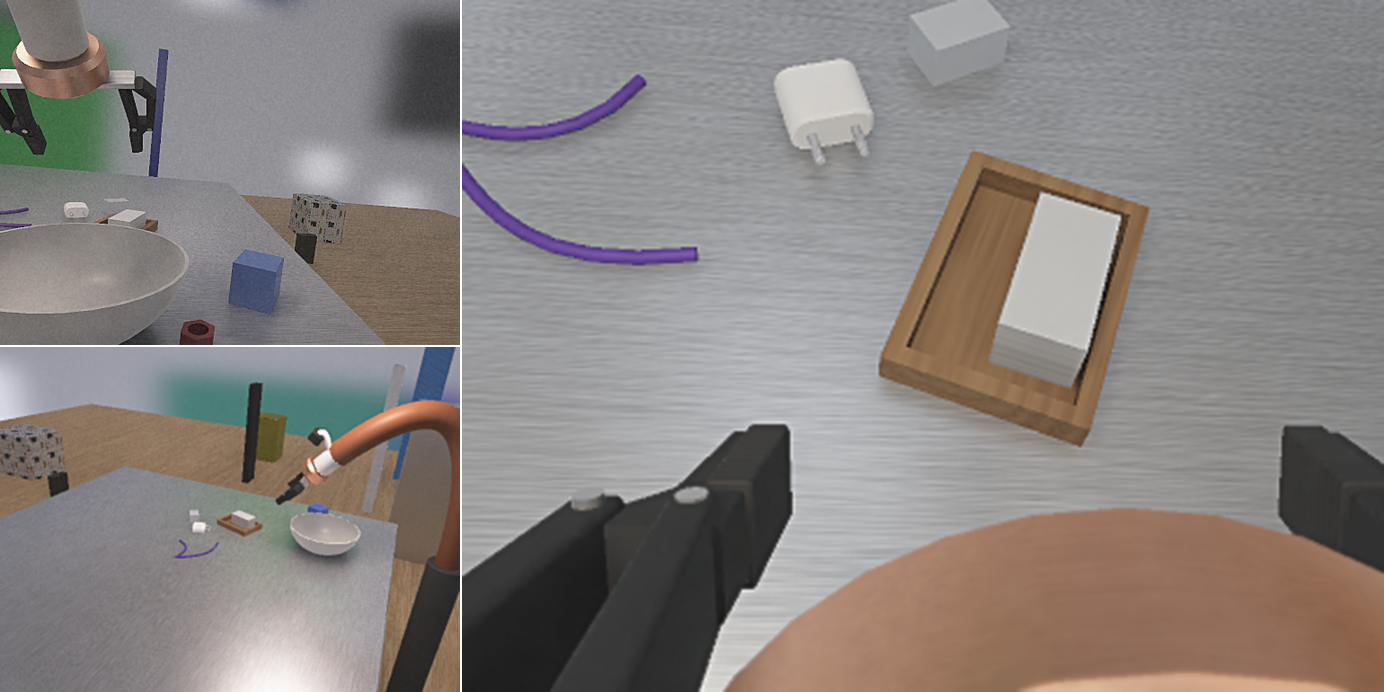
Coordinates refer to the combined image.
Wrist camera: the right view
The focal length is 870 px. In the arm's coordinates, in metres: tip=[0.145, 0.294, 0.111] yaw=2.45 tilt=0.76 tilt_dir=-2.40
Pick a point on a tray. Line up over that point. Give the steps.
Tray: pixel (975, 289)
Going straight down, the gripper lands at: (959, 627)
Gap right in the image ~ 0.004 m
Gap up in the image ~ 0.125 m
Image right, in the arm's axes = (cos(yaw), sin(yaw)) = (cos(2.45), sin(2.45)) = (-0.770, 0.638)
Image up, in the arm's axes = (-sin(yaw), cos(yaw)) = (-0.638, -0.770)
Move = gap right * image right + gap up * image up = 0.004 * (-0.770, 0.638) + 0.125 * (-0.638, -0.770) = (-0.083, -0.094) m
New position = tip + move = (0.145, 0.294) + (-0.083, -0.094) = (0.062, 0.200) m
Distance to move = sqrt((-0.083)**2 + (-0.094)**2) = 0.125 m
Lined up to begin with (within 0.02 m)? 0.125 >= 0.02, so no
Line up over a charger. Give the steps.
Charger: pixel (824, 106)
Going straight down, the gripper lands at: (959, 627)
Gap right in the image ~ -0.061 m
Gap up in the image ~ 0.200 m
Image right, in the arm's axes = (cos(yaw), sin(yaw)) = (cos(2.45), sin(2.45)) = (-0.770, 0.638)
Image up, in the arm's axes = (-sin(yaw), cos(yaw)) = (-0.638, -0.770)
Move = gap right * image right + gap up * image up = -0.061 * (-0.770, 0.638) + 0.200 * (-0.638, -0.770) = (-0.081, -0.193) m
New position = tip + move = (0.145, 0.294) + (-0.081, -0.193) = (0.064, 0.101) m
Distance to move = sqrt((-0.081)**2 + (-0.193)**2) = 0.209 m
Lined up to begin with (within 0.02 m)? 0.209 >= 0.02, so no
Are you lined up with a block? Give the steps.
Block: pixel (1056, 293)
Going straight down, the gripper lands at: (959, 627)
Gap right in the image ~ 0.030 m
Gap up in the image ~ 0.107 m
Image right, in the arm's axes = (cos(yaw), sin(yaw)) = (cos(2.45), sin(2.45)) = (-0.770, 0.638)
Image up, in the arm's axes = (-sin(yaw), cos(yaw)) = (-0.638, -0.770)
Move = gap right * image right + gap up * image up = 0.030 * (-0.770, 0.638) + 0.107 * (-0.638, -0.770) = (-0.091, -0.063) m
New position = tip + move = (0.145, 0.294) + (-0.091, -0.063) = (0.054, 0.231) m
Distance to move = sqrt((-0.091)**2 + (-0.063)**2) = 0.111 m
Lined up (within 0.02 m)? 0.111 >= 0.02, so no
